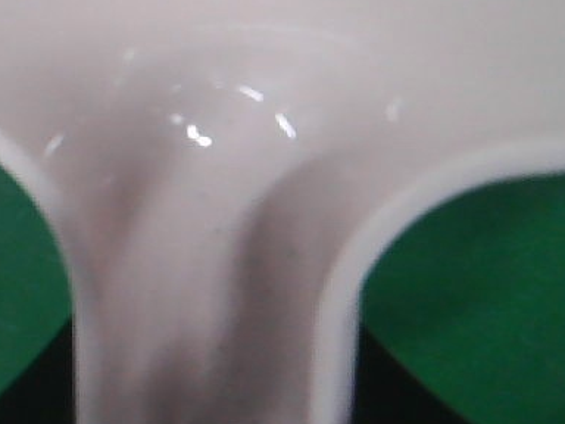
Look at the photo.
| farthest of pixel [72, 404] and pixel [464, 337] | pixel [464, 337] |
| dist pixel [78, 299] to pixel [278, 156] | 4.5 cm |
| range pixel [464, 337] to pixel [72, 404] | 11.5 cm |
